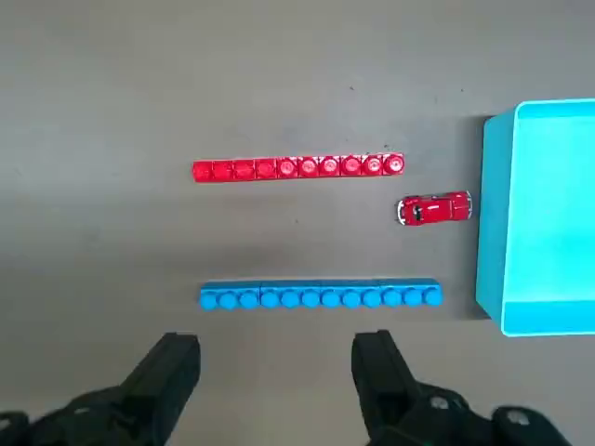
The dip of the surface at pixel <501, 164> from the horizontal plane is 84 degrees.
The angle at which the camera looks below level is 80 degrees.
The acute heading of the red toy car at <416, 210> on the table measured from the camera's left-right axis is 7 degrees.
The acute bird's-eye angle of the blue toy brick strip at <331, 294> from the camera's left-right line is 2 degrees.
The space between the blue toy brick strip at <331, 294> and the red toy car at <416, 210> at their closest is 8.6 cm.
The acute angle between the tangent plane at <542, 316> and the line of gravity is 5 degrees.
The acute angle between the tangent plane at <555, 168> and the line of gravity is 90 degrees.
